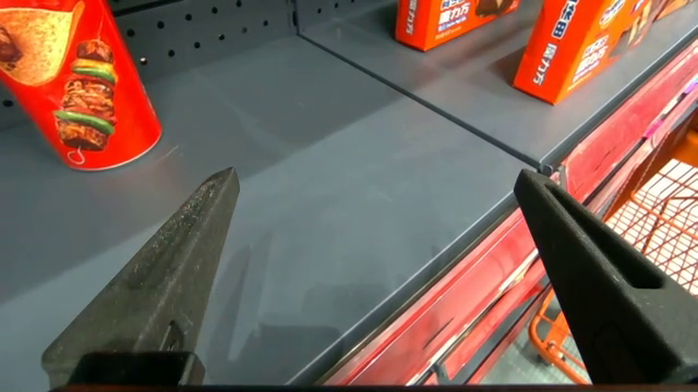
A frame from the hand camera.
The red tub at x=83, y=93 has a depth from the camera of 20.4 cm.
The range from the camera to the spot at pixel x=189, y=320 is 8.7 cm.
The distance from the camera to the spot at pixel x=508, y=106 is 28.4 cm.
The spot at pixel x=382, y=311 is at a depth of 17.4 cm.
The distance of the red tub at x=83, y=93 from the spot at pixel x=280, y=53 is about 17.6 cm.
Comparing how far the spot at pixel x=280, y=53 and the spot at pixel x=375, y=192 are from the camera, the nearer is the spot at pixel x=375, y=192.
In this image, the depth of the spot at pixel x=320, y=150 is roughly 24.7 cm.
